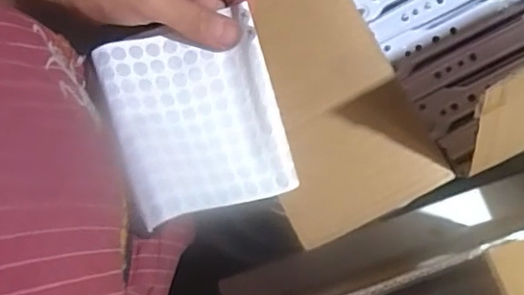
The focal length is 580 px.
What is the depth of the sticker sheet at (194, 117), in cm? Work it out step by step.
Edge pixels: (164, 32), (217, 209)
Actual span: about 11.8 cm
Apparent span = sqrt((217 - 164)^2 + (209 - 32)^2) = 185 px
Distance from the camera = focal length * actual span / apparent span = 580 * 11.8 / 185 = 37.0 cm
